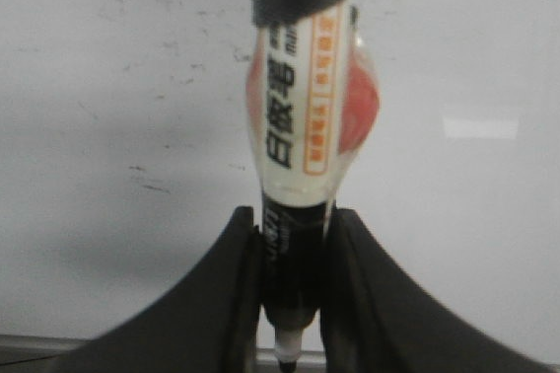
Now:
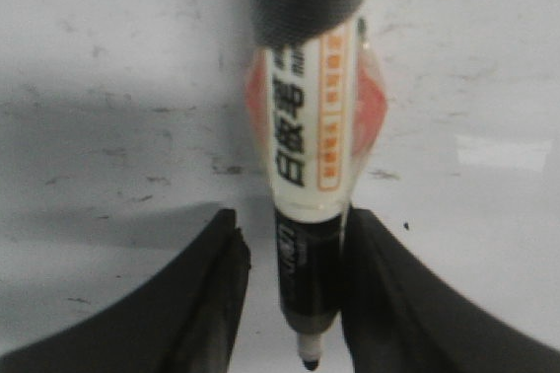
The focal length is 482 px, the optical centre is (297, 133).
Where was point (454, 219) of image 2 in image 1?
[396, 96]
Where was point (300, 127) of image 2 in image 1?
moved
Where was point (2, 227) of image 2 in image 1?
[88, 106]
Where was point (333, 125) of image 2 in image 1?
moved
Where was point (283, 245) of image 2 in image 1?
on the gripper
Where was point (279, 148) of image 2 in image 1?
moved
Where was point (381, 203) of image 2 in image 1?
hidden
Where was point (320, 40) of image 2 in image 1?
moved
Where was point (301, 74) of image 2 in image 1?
moved
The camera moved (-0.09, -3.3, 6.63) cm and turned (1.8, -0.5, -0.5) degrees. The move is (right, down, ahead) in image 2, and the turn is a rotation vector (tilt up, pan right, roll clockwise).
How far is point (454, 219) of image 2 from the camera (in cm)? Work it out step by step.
In image 1: (396, 96)
Lens distortion: small
Without the rotation = (396, 96) rotated by (-1.8, 0.5, 0.5) degrees = (400, 112)
Parallax in y = 112 − 219 = -107 px
Pixels from centre = 112 − 133 = -21 px
Depth = (focal length × move down − pixels from centre × move ahead) / parallax = (482 × (-3.3) − (-21) × 6.63) / (-107) = (-1590.6 − (-139.23)) / (-107) = -1451.37 / (-107) = 13.6 cm
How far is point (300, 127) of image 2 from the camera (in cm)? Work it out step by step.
In image 1: it moved, so can't triangulate
Depth ≈ 8.3 cm
